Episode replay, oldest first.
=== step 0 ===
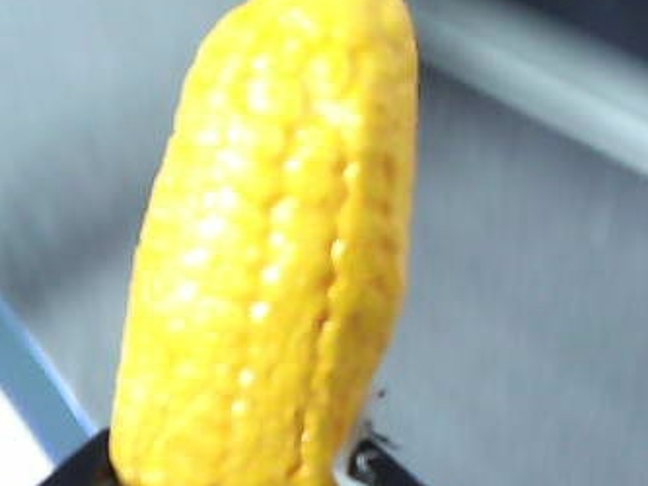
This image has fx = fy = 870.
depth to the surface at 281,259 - 104 millimetres
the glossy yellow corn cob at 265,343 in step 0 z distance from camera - 104 millimetres
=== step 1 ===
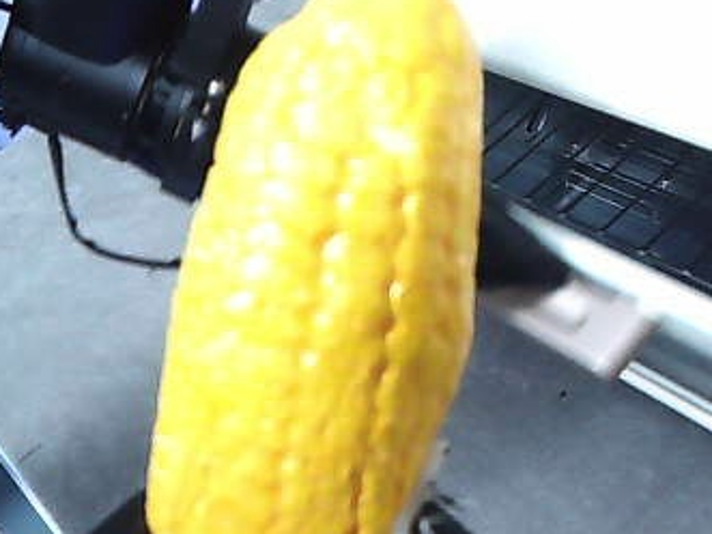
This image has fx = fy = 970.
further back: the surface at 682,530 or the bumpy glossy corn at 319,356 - The surface at 682,530
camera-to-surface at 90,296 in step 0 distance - 482 millimetres
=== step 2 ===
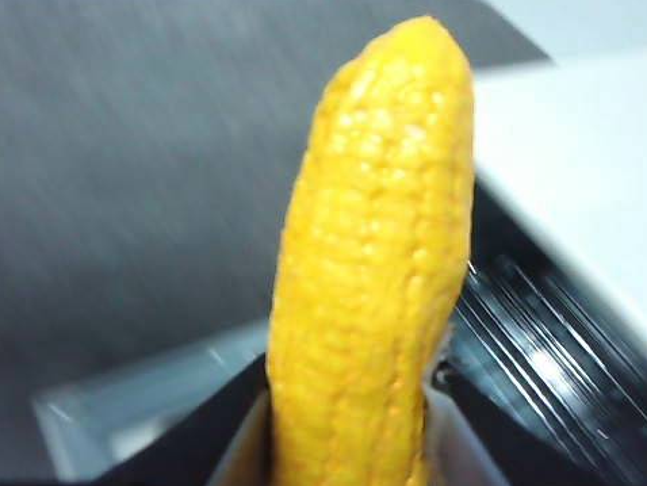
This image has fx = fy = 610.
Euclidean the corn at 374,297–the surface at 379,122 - 30 millimetres
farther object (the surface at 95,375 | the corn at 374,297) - The surface at 95,375
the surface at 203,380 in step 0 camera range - 105 millimetres
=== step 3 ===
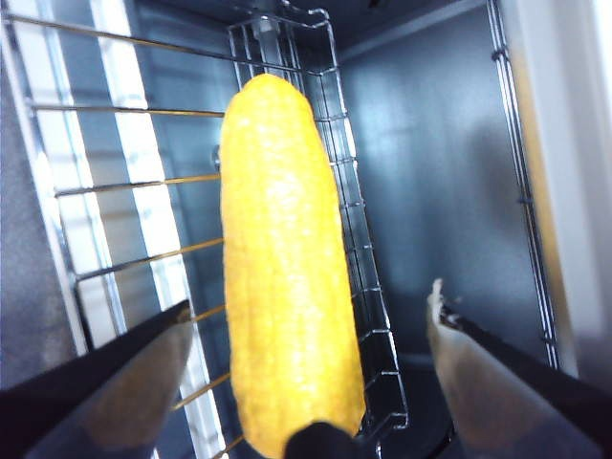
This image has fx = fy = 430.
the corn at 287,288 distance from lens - 119 millimetres
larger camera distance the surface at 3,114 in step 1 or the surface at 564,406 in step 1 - The surface at 564,406 in step 1
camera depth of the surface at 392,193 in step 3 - 292 millimetres
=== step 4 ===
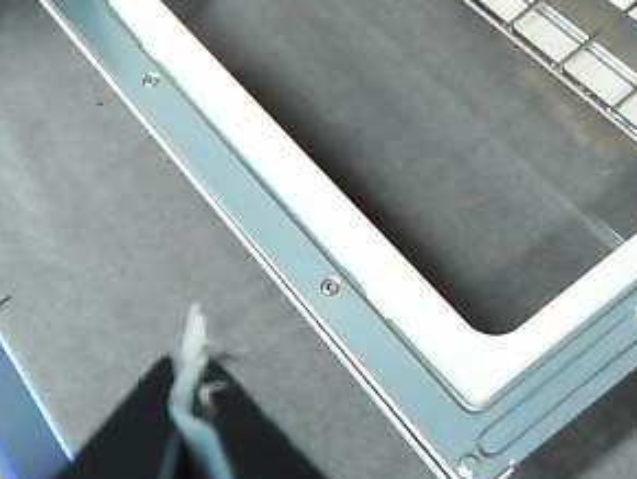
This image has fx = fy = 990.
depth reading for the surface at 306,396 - 387 millimetres
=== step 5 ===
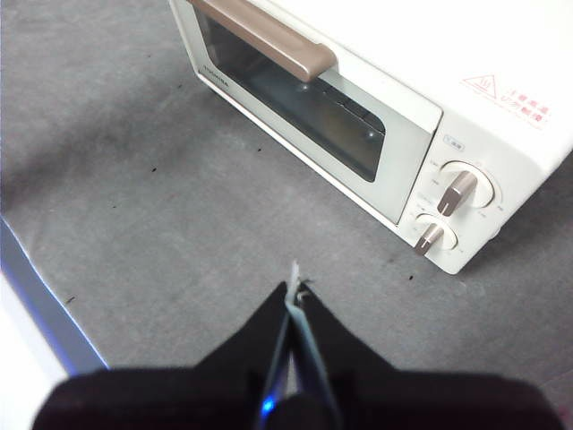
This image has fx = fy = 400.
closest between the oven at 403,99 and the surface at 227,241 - The oven at 403,99
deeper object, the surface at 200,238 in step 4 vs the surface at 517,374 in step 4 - The surface at 200,238 in step 4
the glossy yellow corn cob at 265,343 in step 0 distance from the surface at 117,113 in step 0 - 479 millimetres
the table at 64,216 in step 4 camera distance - 431 millimetres
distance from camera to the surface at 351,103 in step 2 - 106 millimetres
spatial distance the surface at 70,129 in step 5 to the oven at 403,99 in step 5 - 410 millimetres
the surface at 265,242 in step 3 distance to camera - 123 millimetres
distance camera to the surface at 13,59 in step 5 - 543 millimetres
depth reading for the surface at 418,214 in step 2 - 102 millimetres
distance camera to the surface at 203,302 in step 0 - 105 millimetres
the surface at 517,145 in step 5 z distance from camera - 213 millimetres
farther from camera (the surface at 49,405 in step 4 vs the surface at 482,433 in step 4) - The surface at 49,405 in step 4
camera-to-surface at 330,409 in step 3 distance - 109 millimetres
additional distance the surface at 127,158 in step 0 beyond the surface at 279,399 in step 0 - 429 millimetres
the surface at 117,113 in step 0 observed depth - 556 millimetres
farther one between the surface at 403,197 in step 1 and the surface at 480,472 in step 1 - The surface at 480,472 in step 1
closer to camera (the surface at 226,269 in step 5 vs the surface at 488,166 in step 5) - The surface at 488,166 in step 5
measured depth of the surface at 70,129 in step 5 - 484 millimetres
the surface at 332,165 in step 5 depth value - 386 millimetres
